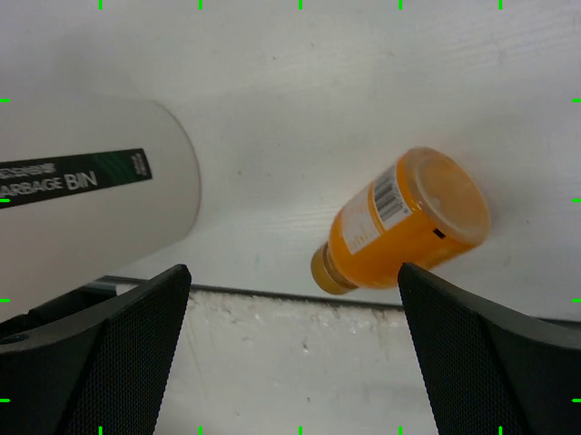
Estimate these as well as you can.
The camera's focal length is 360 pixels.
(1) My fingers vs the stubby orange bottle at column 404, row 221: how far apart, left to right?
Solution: 5.4cm to the right
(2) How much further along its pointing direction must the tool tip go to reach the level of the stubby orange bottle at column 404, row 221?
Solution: 3.3cm
